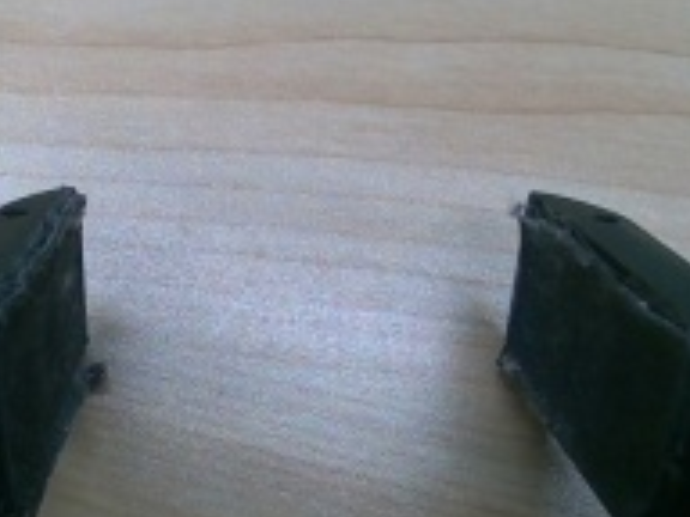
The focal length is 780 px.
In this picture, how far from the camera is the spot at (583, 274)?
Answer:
approximately 82 millimetres
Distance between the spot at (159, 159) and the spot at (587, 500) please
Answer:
approximately 76 millimetres
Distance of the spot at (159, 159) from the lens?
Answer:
approximately 119 millimetres
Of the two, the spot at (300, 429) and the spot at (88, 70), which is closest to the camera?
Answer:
the spot at (300, 429)
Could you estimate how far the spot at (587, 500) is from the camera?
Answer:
approximately 105 millimetres
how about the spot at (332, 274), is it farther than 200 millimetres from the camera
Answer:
no
